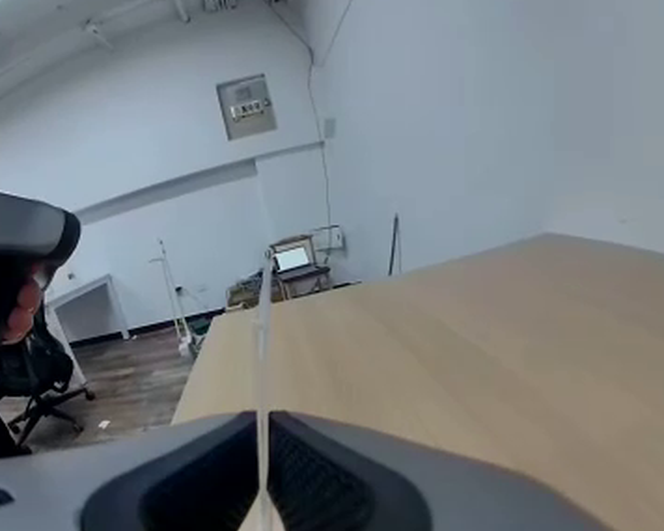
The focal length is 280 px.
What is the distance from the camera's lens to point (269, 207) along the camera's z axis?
254.4cm

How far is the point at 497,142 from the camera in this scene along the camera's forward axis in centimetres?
90.8

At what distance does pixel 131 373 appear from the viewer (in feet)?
5.803

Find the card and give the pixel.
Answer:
(263, 340)

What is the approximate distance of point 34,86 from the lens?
1599 millimetres

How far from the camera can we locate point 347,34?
156.3 cm

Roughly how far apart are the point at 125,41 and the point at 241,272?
2608mm

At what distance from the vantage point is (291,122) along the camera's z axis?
7.867ft

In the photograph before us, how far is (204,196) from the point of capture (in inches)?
94.85

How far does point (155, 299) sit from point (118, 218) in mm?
911

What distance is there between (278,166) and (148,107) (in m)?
1.359

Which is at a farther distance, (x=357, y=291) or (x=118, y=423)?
(x=118, y=423)

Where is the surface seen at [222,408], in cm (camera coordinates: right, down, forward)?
(-12.4, 17.3, 29.4)

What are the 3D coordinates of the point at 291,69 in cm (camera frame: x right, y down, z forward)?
(-28.8, -179.6, 229.4)

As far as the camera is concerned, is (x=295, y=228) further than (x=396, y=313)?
Yes

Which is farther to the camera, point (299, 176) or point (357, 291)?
point (299, 176)

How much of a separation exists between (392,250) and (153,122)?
232.9cm

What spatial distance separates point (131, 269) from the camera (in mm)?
2357
